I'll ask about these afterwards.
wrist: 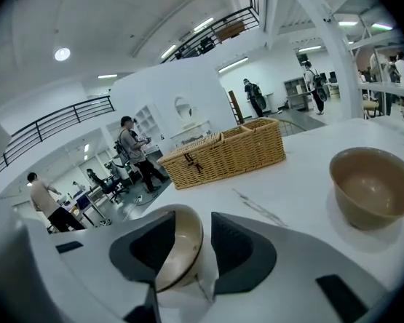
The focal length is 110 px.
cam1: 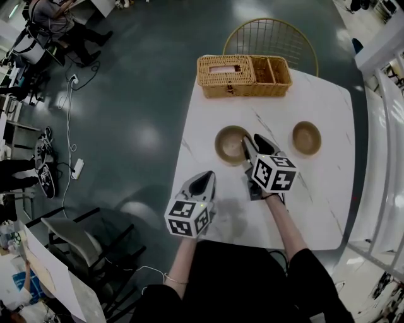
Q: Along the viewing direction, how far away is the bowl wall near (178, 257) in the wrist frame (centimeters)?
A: ~12cm
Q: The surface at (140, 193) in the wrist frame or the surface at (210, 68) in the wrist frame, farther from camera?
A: the surface at (140, 193) in the wrist frame
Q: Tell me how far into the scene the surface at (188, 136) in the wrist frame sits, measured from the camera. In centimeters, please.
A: ~244cm
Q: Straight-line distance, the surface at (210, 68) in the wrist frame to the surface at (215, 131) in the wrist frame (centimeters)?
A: ~142cm
